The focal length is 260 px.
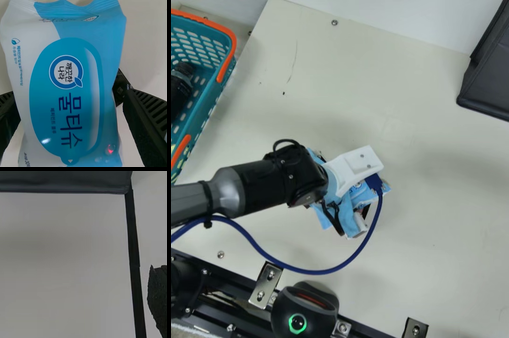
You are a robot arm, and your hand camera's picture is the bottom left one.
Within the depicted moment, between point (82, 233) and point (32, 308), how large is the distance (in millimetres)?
170

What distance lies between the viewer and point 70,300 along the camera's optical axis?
43.9cm

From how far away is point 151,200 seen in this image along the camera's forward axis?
539 mm

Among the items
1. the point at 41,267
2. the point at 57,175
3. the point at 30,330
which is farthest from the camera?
the point at 57,175

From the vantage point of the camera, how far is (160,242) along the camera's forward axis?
49.5 cm

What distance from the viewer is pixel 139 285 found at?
1.492 ft

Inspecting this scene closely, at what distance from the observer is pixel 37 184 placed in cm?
53.3

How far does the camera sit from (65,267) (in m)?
0.47

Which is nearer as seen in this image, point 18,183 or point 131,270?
point 131,270

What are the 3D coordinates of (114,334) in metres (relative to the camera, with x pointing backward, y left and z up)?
(-0.416, -0.051, -0.131)

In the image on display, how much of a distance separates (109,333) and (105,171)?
0.988 ft

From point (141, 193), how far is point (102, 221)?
11.2 centimetres

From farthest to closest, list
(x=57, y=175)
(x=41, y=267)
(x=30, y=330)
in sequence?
(x=57, y=175)
(x=41, y=267)
(x=30, y=330)

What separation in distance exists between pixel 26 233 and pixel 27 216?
1.56 inches

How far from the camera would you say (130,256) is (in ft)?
1.57

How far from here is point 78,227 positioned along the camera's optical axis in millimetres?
504

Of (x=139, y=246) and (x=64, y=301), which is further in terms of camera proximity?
(x=139, y=246)

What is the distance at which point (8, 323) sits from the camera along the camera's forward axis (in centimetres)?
41.8

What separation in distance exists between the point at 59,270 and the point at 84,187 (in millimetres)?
189

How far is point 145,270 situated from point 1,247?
0.27 meters

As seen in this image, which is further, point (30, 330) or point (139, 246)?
point (139, 246)

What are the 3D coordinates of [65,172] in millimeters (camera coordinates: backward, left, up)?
(-498, 36, 161)

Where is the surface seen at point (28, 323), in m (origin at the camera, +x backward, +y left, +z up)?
(-0.419, 0.090, -0.114)
